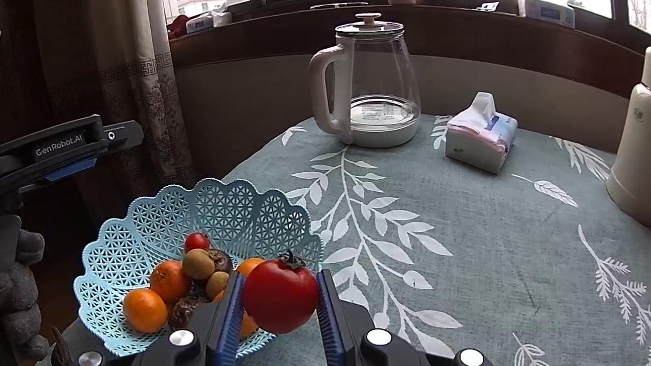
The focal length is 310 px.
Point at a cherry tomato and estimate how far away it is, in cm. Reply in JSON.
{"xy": [281, 293], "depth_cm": 10.7}
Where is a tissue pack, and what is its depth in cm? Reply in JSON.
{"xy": [479, 137], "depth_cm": 35.8}
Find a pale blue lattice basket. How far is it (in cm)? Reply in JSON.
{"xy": [245, 223], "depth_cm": 32.4}
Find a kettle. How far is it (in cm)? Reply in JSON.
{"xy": [376, 94], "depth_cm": 45.8}
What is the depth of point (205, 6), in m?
0.92
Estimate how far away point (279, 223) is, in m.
0.30
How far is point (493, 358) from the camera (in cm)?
17.2
